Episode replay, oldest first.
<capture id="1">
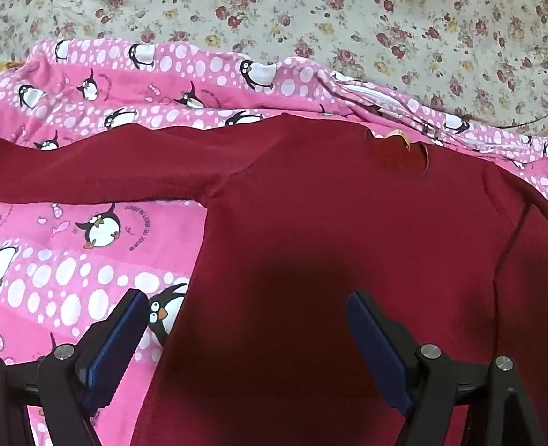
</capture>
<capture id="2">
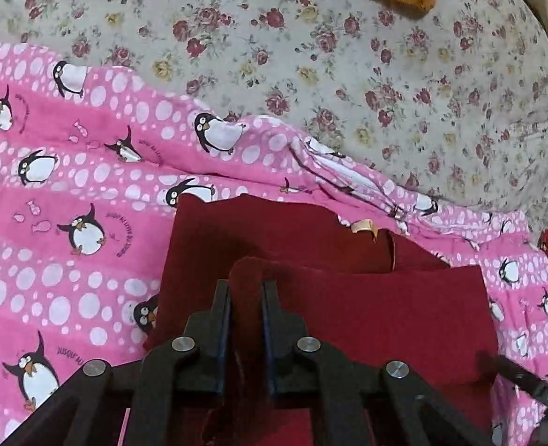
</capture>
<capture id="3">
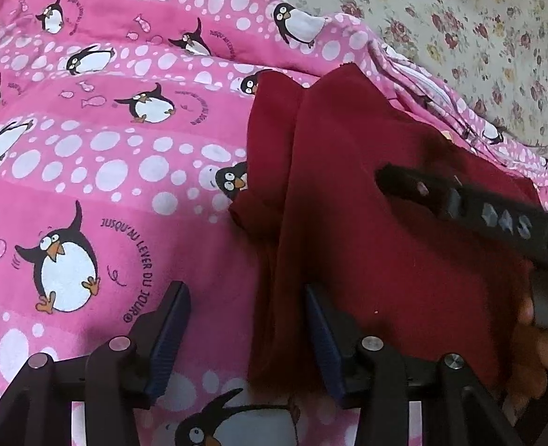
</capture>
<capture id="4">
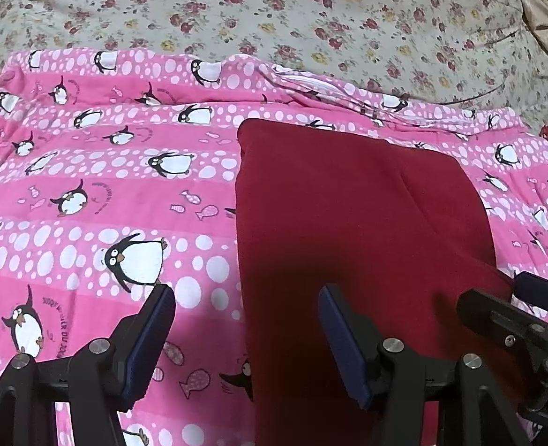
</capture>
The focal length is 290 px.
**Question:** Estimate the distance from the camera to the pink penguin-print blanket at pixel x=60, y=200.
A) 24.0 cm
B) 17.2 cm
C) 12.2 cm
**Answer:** A

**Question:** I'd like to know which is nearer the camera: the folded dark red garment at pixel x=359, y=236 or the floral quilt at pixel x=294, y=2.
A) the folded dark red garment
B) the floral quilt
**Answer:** A

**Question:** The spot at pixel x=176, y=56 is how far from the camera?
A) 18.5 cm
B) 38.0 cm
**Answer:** B

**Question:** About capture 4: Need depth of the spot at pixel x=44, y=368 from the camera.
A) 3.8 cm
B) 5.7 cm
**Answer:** B

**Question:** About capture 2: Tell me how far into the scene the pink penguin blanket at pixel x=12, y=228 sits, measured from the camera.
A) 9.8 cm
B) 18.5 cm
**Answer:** B

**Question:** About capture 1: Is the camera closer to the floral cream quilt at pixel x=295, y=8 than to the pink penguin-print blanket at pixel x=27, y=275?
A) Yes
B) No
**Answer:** B

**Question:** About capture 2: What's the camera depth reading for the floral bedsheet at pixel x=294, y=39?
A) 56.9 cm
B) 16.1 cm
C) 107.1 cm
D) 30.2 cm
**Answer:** D

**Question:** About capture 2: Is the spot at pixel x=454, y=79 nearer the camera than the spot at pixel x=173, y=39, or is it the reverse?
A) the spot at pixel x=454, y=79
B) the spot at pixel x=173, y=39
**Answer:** B

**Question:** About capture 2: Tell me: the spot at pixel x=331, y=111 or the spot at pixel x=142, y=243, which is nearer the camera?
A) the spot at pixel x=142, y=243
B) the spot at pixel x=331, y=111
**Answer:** A

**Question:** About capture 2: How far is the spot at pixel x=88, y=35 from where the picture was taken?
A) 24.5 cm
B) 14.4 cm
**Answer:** A

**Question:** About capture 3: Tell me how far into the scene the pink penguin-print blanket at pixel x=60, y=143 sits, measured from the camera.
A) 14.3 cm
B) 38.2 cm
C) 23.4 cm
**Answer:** A

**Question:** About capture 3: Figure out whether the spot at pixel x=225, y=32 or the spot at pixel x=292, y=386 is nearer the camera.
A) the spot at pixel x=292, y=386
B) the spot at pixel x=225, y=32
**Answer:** A

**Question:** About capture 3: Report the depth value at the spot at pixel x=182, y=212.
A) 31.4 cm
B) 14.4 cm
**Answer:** B

